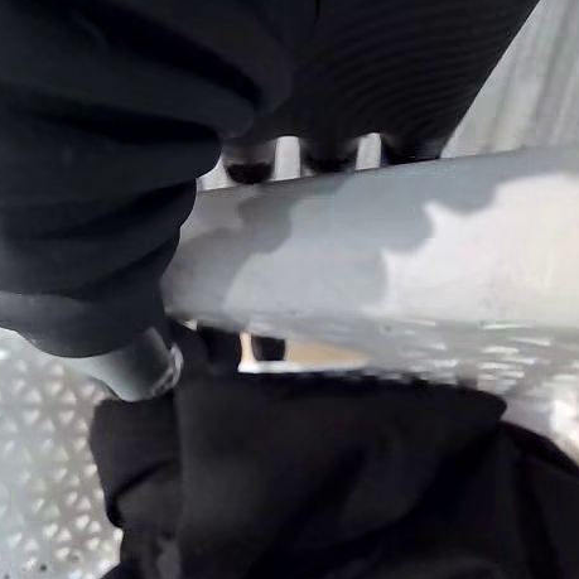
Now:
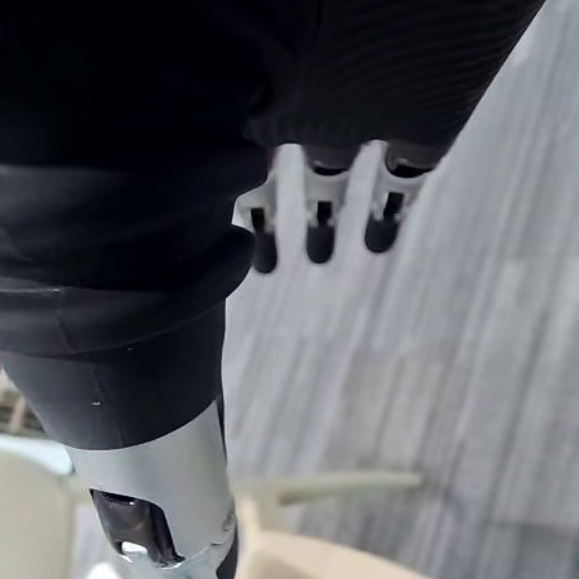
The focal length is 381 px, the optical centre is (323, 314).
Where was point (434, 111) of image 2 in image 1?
on the gripper
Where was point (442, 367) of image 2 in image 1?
hidden
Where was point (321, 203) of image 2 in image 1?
on the gripper
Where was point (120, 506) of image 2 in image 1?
on the gripper
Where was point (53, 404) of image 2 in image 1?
on the gripper
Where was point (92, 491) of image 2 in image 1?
on the gripper
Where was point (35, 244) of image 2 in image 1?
on the gripper
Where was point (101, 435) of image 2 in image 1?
on the gripper
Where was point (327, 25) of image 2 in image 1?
on the gripper
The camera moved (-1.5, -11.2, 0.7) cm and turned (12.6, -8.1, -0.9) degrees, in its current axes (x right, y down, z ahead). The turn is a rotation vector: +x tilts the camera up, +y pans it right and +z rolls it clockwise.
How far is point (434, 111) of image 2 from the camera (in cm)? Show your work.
Match in image 1: it moves with the camera, so can't triangulate
Estimated depth ≈ 6.5 cm
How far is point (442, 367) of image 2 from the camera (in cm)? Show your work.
Match in image 1: hidden, so can't triangulate
Estimated depth ≈ 80.8 cm
